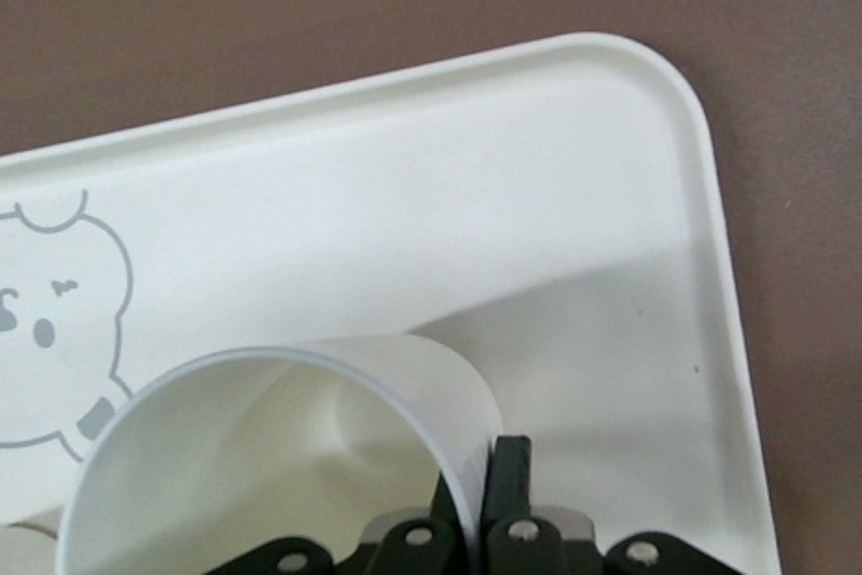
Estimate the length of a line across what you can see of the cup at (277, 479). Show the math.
Real span ≈ 8.3 cm
Endpoints: (67, 503), (487, 456)
Span in the image = √((487 − 67)² + (503 − 456)²) = 423 px
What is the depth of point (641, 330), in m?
0.201
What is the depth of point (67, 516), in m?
0.141
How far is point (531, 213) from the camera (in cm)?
20.7
